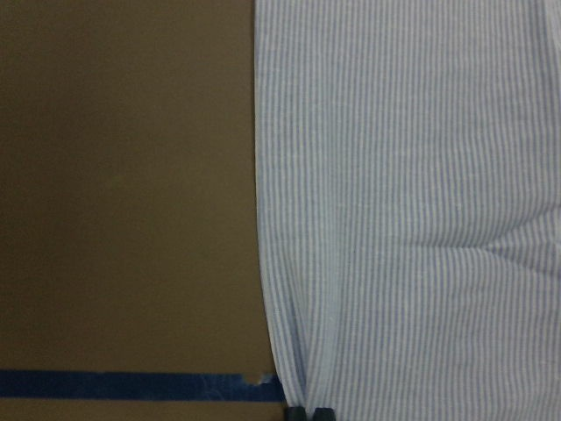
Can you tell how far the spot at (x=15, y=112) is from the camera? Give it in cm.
16.0
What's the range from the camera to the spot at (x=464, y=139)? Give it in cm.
17.4
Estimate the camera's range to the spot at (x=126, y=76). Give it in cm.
16.6
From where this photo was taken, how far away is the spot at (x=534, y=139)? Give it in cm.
17.5
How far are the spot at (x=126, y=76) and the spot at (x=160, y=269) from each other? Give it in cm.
8.0
